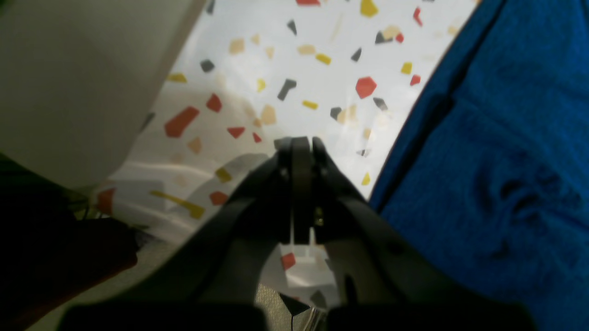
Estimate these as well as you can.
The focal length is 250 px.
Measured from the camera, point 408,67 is 16.1 centimeters away.
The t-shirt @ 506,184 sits 15.9 centimeters from the camera.
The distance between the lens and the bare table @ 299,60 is 15.5 centimeters.
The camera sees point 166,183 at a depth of 13.7 centimeters.
